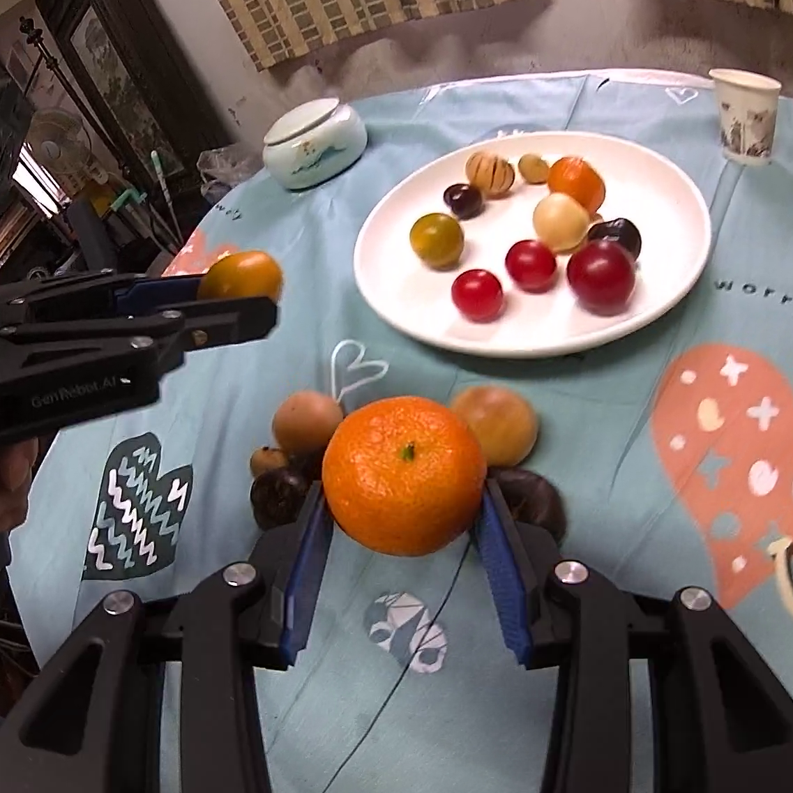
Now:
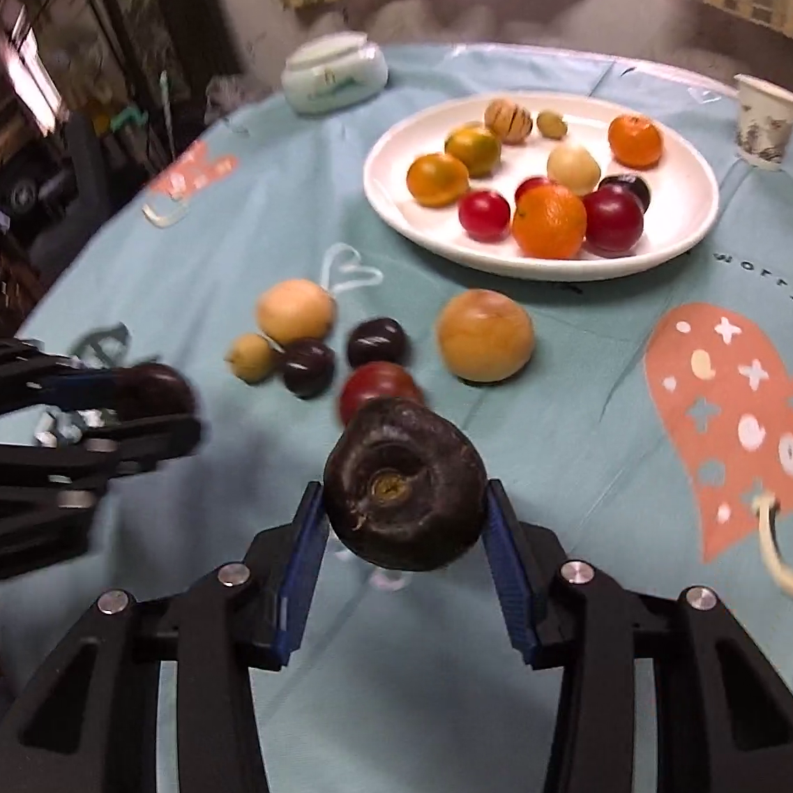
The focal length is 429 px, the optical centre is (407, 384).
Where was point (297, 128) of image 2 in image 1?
[288, 205]
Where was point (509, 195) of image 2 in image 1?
[499, 266]
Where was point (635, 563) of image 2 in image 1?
hidden
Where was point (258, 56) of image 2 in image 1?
[242, 121]
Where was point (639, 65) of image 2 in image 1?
[613, 73]
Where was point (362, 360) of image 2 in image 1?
hidden
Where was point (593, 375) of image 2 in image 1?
[601, 447]
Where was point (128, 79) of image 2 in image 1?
[120, 159]
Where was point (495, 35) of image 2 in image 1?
[468, 63]
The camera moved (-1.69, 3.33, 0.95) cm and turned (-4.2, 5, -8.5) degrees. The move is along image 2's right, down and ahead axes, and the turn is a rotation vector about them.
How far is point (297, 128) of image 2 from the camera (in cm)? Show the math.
Match in image 1: (288, 205)
Lens distortion: too large to triangulate
Depth by eye ≈ 44.0 cm
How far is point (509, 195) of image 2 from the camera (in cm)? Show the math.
Match in image 1: (499, 266)
Lens distortion: too large to triangulate
Depth by eye ≈ 27.7 cm
